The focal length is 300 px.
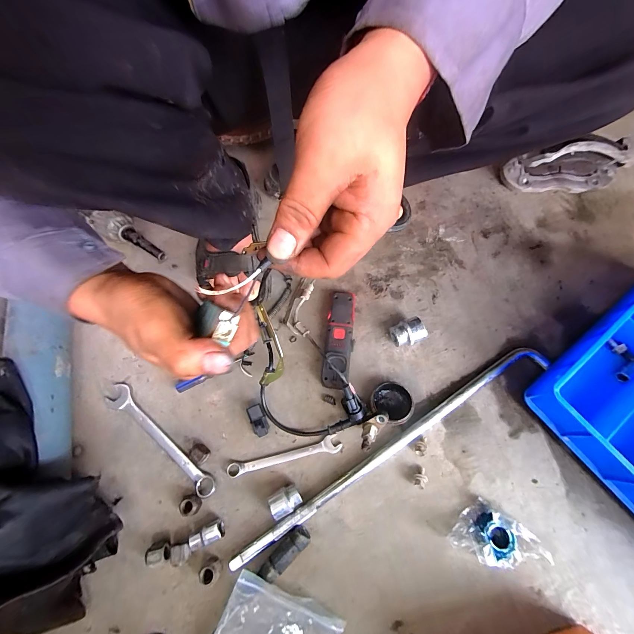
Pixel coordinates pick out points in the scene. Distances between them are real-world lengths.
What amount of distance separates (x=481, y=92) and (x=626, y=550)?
52.7 cm

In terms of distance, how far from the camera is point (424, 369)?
452mm

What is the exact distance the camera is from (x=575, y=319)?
0.470 meters

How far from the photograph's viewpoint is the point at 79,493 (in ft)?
1.121

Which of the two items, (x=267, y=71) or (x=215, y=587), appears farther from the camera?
(x=215, y=587)

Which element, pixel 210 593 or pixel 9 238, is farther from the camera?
pixel 210 593

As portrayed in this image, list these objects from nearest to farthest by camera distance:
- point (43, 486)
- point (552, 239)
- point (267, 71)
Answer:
point (267, 71)
point (43, 486)
point (552, 239)

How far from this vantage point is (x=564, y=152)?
498 millimetres

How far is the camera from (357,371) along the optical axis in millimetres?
449

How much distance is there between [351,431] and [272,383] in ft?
0.440

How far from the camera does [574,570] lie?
34.9 cm

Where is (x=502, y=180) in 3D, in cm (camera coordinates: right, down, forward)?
(36.2, -26.6, 57.7)

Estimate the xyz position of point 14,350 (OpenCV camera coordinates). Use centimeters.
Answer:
(-40.0, 4.4, 39.2)

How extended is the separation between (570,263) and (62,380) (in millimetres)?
816

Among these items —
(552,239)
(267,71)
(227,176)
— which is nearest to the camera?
(267,71)

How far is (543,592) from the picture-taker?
0.345m

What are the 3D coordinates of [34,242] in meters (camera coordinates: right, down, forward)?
(-0.206, -0.055, 0.217)

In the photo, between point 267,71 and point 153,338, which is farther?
point 267,71

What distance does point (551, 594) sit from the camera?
1.127ft

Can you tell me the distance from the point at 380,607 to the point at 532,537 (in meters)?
0.193

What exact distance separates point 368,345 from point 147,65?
1.297 ft

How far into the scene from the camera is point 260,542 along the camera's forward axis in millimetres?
358

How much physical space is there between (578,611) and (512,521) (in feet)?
0.372
